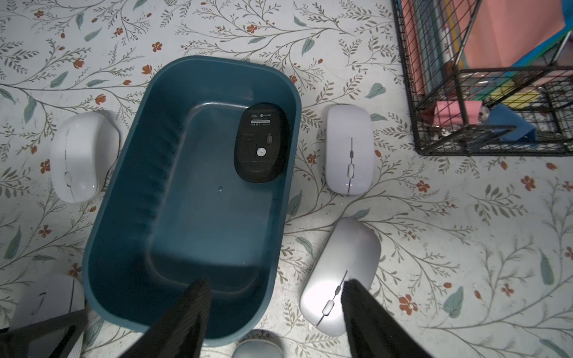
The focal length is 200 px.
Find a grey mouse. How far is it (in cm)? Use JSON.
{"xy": [349, 257], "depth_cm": 20.5}
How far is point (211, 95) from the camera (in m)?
0.261
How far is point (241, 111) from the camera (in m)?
0.270
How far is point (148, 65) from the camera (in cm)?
29.4
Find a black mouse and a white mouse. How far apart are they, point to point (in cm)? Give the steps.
Black mouse: at (261, 142), depth ≈ 22.6 cm
White mouse: at (84, 151), depth ≈ 23.2 cm
Difference across the image ≈ 20.6 cm
Depth difference = 23.2 − 22.6 = 0.6 cm
Straight-line distance = √(difference across the image² + depth difference²) = √(20.6² + 0.6²) = 20.6 cm
